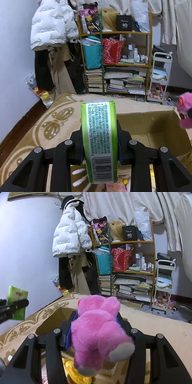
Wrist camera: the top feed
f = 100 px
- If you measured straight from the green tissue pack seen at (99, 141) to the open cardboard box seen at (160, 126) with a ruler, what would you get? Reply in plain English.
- roughly 30.8cm
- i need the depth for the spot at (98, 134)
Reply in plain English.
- I'd estimate 7.7cm.
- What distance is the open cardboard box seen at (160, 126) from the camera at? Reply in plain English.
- 28.8cm, roughly.
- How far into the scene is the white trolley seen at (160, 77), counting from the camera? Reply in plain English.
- Looks like 87.4cm.
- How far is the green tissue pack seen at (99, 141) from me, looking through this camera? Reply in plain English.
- 7.6cm from the camera.
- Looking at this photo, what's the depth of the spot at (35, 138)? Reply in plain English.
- Around 36.0cm.
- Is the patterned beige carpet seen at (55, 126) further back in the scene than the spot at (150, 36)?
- no
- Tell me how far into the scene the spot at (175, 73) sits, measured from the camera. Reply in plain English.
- Maybe 104.0cm.
